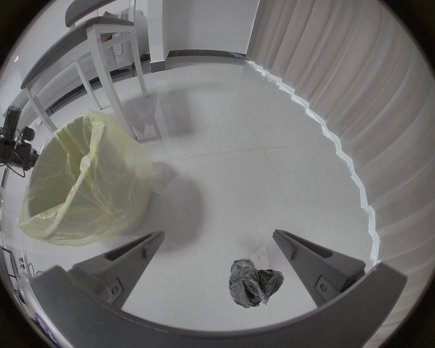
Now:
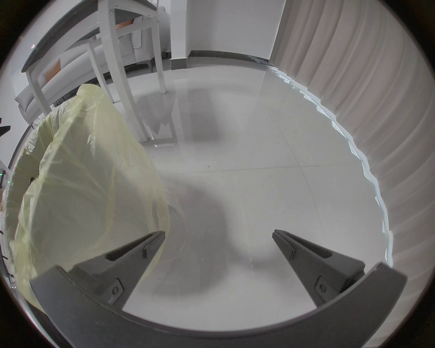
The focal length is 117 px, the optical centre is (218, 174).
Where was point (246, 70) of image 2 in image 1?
[224, 66]
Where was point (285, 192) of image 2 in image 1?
[249, 170]
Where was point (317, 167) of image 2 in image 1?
[283, 149]
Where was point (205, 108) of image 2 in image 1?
[182, 107]
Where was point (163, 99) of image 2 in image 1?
[146, 102]
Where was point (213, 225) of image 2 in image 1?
[190, 198]
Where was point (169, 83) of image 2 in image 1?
[150, 87]
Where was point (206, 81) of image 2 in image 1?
[184, 82]
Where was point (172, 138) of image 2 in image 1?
[157, 136]
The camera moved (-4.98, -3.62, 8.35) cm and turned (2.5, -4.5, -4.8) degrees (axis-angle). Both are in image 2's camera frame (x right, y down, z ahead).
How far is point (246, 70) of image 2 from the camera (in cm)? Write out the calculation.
In image 1: (224, 66)
Lens distortion: too large to triangulate
Estimated depth ≈ 91.2 cm
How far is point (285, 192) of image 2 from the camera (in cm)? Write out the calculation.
In image 1: (249, 170)
Lens distortion: too large to triangulate
Estimated depth ≈ 30.1 cm
